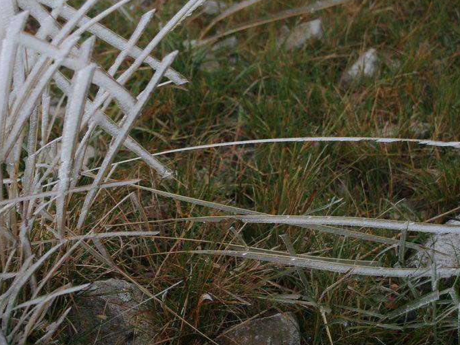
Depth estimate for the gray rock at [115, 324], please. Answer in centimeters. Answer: Approx. 109.8cm
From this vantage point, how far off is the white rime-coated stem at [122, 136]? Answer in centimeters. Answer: Approx. 100.6cm
